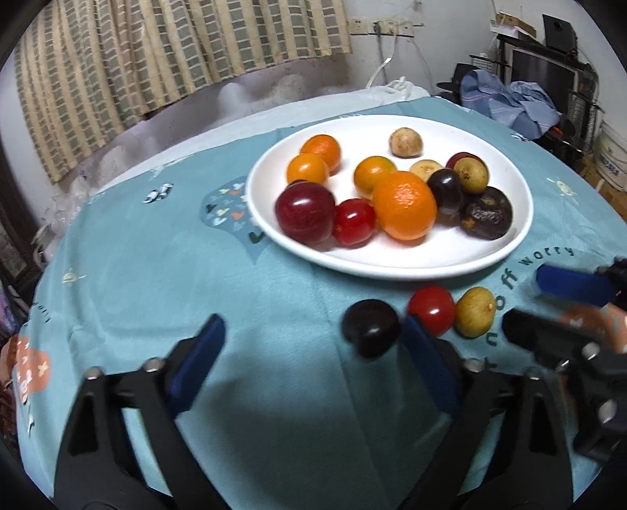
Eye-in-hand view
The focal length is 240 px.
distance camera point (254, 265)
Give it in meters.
Approx. 0.169m
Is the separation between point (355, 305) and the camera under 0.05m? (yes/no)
No
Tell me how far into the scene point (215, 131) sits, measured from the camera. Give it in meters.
Approx. 0.452m
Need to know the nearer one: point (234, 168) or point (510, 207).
Point (510, 207)
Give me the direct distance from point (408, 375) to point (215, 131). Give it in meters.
Approx. 0.541m
